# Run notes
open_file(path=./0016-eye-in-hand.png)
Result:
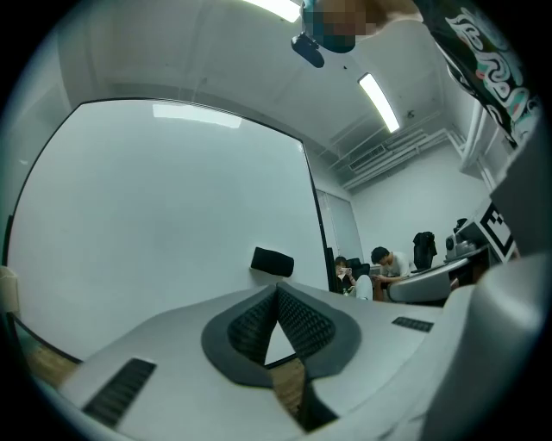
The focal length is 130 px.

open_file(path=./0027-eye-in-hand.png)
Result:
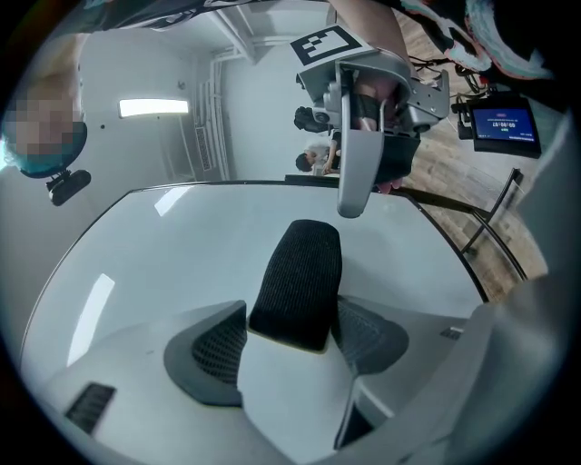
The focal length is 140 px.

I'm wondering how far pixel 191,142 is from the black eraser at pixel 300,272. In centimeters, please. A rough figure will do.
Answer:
352 cm.
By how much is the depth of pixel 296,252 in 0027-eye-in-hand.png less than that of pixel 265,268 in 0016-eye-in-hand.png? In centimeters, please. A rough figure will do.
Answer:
17 cm.
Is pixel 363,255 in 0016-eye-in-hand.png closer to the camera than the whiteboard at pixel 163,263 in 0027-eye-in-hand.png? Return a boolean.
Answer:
False
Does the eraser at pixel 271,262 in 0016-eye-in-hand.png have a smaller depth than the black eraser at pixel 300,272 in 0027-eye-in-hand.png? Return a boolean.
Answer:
False
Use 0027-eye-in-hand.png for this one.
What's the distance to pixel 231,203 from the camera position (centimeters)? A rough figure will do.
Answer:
23 cm.
